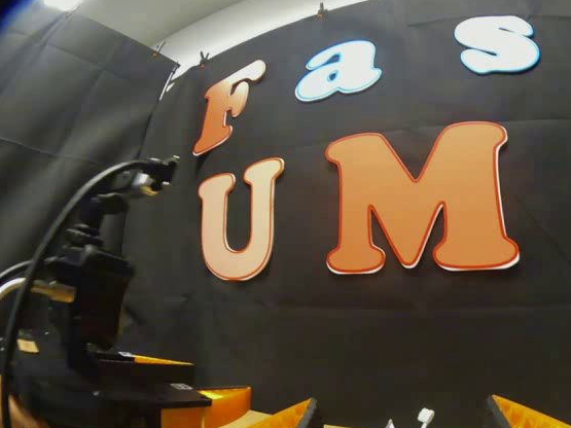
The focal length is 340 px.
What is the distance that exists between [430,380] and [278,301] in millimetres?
358

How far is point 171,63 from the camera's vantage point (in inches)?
49.31

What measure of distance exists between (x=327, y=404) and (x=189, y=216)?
0.659 m

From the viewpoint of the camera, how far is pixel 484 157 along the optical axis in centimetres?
49.2

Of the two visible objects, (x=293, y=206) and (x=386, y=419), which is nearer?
(x=386, y=419)

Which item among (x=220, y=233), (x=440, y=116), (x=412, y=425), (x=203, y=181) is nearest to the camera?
(x=412, y=425)

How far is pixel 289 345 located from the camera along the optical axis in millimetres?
644

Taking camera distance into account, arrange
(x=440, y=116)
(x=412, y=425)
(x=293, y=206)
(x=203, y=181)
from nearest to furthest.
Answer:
(x=412, y=425) < (x=440, y=116) < (x=293, y=206) < (x=203, y=181)

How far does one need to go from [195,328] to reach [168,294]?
14.8 cm

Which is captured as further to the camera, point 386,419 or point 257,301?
point 257,301

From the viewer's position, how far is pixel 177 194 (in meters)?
0.986

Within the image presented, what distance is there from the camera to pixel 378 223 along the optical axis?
581 millimetres

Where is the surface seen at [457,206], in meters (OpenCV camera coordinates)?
(0.284, -0.021, 0.500)

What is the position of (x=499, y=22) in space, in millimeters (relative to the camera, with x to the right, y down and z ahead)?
(431, -557, 542)

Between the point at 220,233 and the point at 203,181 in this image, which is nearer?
the point at 220,233

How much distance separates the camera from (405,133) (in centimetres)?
59.9

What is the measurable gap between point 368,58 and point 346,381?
2.725ft

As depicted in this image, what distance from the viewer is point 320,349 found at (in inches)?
23.61

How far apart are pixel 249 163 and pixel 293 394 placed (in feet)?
2.033

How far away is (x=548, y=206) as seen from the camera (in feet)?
1.332

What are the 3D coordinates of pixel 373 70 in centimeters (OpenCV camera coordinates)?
(17.7, -39.3, 70.3)

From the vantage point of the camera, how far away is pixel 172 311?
0.879m

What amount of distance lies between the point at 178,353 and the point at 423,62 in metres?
1.045
